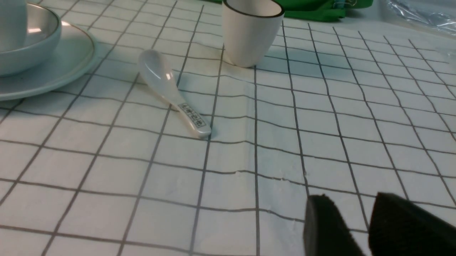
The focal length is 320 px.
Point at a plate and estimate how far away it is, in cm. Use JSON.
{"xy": [73, 67], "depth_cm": 35.9}
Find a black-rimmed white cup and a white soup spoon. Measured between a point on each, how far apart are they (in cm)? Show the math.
Black-rimmed white cup: at (252, 32), depth ~ 39.1 cm
White soup spoon: at (171, 93), depth ~ 35.9 cm
Offset in the image plane ~ 12.0 cm
Depth offset = 39.1 - 35.9 = 3.2 cm
Total distance = sqrt(offset in the image plane**2 + depth offset**2) = sqrt(12.0**2 + 3.2**2) = 12.4 cm
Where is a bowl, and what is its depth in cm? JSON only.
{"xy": [43, 51], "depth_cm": 32.5}
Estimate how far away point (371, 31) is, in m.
0.62
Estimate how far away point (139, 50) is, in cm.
43.1
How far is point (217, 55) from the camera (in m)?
0.45
